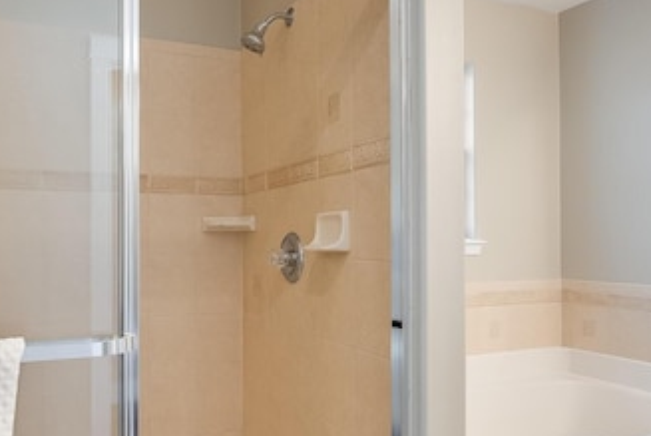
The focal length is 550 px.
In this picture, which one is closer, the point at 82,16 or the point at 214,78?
the point at 82,16

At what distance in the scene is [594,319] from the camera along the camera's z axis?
3.07m

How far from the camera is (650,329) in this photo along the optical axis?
2.84 meters

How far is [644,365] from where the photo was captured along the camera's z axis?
2.84 metres

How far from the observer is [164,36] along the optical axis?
85.6 inches

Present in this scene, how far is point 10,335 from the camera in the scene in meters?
1.02

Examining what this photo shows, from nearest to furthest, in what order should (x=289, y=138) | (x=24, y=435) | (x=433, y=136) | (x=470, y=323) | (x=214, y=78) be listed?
(x=24, y=435)
(x=433, y=136)
(x=289, y=138)
(x=214, y=78)
(x=470, y=323)

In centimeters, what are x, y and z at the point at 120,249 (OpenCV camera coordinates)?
(-41, 6, 103)

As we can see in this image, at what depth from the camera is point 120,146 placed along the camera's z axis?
1.05 meters

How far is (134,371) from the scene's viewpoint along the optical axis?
1.03 meters

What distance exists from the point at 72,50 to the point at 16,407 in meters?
0.73

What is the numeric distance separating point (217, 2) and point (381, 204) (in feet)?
4.56

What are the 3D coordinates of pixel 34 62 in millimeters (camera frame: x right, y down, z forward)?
(-615, -327, 1084)

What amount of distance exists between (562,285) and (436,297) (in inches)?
86.9

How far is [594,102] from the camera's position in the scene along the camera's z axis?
3098 mm

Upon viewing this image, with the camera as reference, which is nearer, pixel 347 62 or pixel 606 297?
pixel 347 62

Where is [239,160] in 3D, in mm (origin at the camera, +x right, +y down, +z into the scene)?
(-379, -245, 2309)

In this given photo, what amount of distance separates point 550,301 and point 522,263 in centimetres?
29

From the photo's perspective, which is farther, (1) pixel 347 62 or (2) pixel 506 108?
(2) pixel 506 108

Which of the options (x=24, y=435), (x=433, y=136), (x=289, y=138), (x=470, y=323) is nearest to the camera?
(x=24, y=435)

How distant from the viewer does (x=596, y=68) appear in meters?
3.10

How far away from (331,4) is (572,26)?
6.78 ft

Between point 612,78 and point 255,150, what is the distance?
195 centimetres
